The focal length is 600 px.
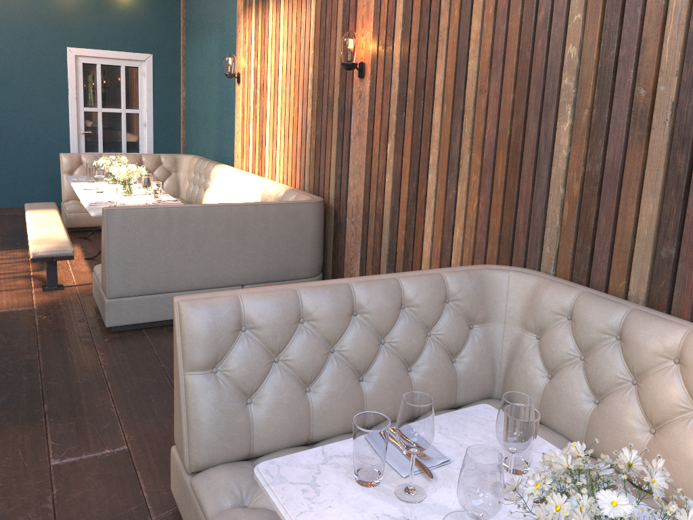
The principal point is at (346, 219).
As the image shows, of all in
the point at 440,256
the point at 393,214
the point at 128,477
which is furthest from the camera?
the point at 393,214

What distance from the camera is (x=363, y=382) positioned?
96.5 inches

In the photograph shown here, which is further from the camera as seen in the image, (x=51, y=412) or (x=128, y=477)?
(x=51, y=412)

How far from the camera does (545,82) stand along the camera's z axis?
2.87m

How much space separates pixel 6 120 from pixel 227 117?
3.20 metres

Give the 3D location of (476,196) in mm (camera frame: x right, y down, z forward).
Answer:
(720, -127, 3309)

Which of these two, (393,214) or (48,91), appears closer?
(393,214)

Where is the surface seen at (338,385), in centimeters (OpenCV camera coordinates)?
(-3, 65, 235)

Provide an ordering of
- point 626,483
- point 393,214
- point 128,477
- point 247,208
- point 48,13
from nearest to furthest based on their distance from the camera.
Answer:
point 626,483, point 128,477, point 393,214, point 247,208, point 48,13

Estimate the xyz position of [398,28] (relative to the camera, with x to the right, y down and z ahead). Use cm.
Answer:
(34, -124, 390)

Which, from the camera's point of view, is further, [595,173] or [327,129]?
[327,129]

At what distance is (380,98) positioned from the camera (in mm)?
4129

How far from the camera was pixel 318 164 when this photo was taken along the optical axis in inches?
198

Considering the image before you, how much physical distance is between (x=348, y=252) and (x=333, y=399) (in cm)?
237

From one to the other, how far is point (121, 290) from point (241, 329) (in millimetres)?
2088

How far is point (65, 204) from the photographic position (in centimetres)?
712

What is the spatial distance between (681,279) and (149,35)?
321 inches

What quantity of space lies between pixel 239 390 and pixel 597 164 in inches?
69.8

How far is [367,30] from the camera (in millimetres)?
4271

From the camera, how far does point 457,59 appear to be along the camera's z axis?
3.40 m

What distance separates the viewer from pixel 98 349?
3.78m

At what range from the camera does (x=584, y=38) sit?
2.64 meters

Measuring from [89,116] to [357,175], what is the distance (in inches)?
223
